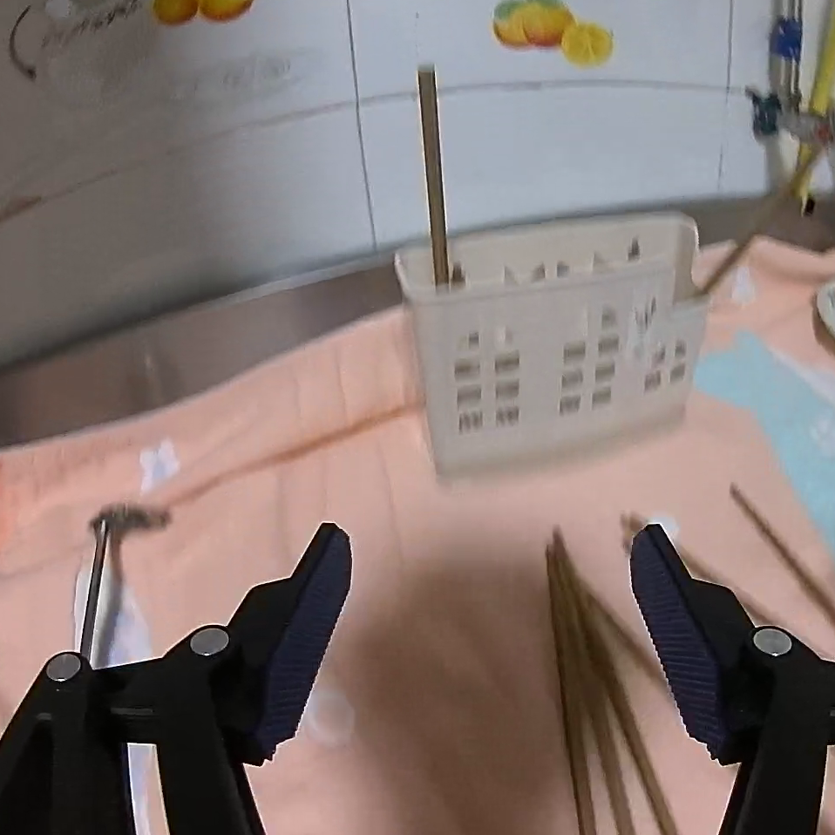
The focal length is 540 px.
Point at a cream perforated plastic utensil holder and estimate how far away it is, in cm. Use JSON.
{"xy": [570, 339], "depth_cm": 29.4}
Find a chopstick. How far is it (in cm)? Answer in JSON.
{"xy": [574, 712], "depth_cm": 22.3}
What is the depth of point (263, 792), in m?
0.186
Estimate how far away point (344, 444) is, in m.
0.376
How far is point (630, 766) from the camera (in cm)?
19.9
